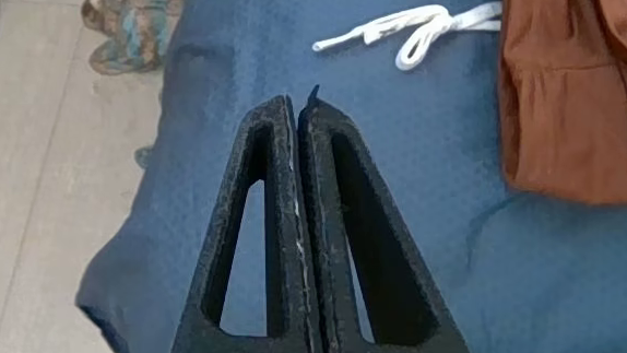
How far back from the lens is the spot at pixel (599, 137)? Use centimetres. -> Roughly 45.3 centimetres
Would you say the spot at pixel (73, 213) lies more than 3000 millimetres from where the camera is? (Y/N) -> N
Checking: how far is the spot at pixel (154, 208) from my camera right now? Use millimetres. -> Roughly 506 millimetres
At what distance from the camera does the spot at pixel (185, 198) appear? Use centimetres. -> Roughly 49.9 centimetres
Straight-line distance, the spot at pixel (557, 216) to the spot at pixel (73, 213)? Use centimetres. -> Roughly 81.4 centimetres
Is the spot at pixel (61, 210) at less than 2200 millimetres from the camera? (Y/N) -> Y
